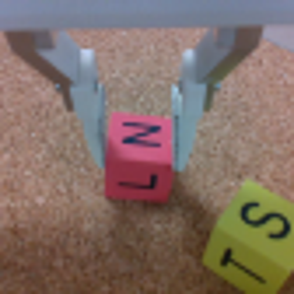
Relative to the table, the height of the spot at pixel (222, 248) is 1 inch.
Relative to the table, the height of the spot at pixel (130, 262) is 0 inches.
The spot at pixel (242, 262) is 1 inch above the table.
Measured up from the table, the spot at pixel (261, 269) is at 1 inch.
